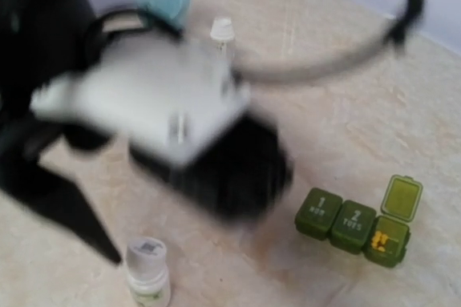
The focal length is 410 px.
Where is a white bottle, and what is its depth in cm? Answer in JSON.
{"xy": [146, 256], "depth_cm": 24.7}
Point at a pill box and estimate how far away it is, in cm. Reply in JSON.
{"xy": [315, 218], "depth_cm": 31.4}
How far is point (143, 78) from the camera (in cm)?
13.2
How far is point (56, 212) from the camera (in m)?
0.159
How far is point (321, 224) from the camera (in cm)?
31.0
